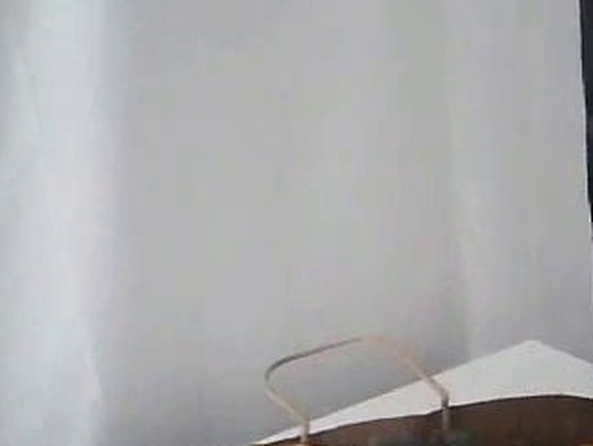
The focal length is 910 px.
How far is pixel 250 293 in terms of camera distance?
945 mm

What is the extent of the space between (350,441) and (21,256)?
1.730 feet

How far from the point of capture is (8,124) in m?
0.83

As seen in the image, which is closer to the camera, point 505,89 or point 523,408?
point 523,408

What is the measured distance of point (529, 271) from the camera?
1.09 meters

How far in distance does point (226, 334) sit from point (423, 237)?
24.6 cm

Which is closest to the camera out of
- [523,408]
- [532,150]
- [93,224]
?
[523,408]

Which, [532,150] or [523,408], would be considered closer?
[523,408]

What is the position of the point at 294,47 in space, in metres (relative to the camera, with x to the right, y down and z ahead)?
(-0.001, -0.172, 0.907)

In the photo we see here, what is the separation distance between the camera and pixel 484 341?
1.09 m

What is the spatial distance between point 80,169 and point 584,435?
1.831 ft

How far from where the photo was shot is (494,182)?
1.04 meters

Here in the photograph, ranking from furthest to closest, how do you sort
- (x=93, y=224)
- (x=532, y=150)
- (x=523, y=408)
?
1. (x=532, y=150)
2. (x=93, y=224)
3. (x=523, y=408)

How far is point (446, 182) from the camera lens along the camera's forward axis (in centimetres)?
101.0

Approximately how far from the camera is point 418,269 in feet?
3.35

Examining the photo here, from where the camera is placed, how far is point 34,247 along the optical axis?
857mm

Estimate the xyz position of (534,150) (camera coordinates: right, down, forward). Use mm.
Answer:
(282, -86, 1058)

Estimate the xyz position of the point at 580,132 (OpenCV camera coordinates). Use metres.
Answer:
(0.347, -0.112, 1.085)

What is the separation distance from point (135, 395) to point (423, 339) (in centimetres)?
33.2

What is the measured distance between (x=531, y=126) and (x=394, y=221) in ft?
0.68

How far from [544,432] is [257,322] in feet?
1.79

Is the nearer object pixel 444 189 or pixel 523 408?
pixel 523 408

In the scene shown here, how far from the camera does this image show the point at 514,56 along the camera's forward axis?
102.0cm
